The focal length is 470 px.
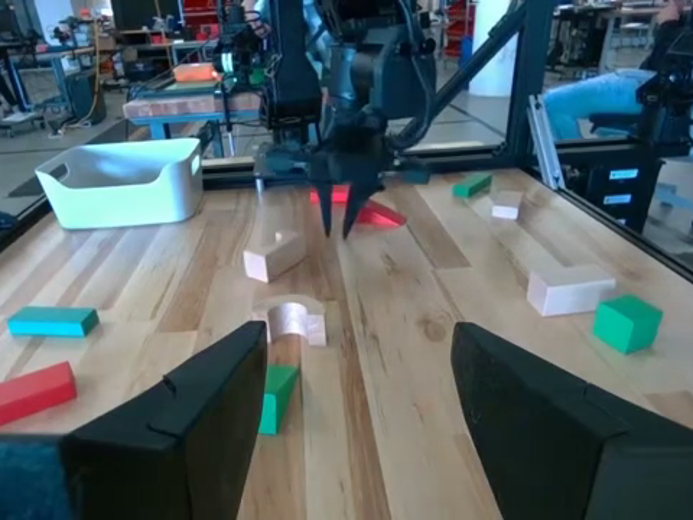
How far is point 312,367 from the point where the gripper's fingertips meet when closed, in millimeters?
255

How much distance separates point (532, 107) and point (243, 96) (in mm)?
1214

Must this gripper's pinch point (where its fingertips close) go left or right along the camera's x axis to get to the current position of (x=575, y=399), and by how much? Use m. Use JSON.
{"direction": "right", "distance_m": 0.029}

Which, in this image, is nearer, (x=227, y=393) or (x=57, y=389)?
(x=227, y=393)

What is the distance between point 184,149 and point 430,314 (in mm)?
479

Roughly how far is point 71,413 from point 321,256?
0.930 ft

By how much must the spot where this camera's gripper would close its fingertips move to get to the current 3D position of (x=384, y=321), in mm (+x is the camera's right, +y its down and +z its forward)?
(28, 33, 297)

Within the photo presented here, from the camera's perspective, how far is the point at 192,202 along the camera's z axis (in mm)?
632

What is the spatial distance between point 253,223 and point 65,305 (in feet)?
0.800

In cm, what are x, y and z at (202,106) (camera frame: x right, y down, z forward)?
(-52.7, -56.4, 169.1)

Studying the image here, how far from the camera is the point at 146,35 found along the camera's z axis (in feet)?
12.984

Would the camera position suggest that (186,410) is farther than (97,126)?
No

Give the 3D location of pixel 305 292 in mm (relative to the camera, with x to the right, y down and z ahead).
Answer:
(-40, 31, 453)

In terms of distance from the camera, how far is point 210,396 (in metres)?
0.067

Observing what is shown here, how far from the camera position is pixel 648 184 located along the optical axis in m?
0.815

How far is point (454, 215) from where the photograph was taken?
604mm

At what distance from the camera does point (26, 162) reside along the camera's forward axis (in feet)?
12.367

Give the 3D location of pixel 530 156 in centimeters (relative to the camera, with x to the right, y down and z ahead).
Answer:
(29.4, -16.5, 76.2)

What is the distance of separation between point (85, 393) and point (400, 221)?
39.0cm

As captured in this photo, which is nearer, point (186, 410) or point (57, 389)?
point (186, 410)

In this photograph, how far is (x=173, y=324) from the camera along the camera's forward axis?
1.350 ft

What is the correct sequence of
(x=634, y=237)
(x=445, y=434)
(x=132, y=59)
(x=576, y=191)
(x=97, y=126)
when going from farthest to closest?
(x=97, y=126), (x=132, y=59), (x=576, y=191), (x=634, y=237), (x=445, y=434)

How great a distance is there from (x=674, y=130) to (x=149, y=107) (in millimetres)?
1584

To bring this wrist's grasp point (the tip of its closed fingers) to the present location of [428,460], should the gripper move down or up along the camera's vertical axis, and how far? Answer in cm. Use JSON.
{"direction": "down", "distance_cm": 9.9}

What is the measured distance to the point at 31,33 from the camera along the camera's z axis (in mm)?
3928

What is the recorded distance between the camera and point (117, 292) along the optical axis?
464 mm

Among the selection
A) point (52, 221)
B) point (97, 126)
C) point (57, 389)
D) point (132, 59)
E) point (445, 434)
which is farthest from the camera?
point (97, 126)
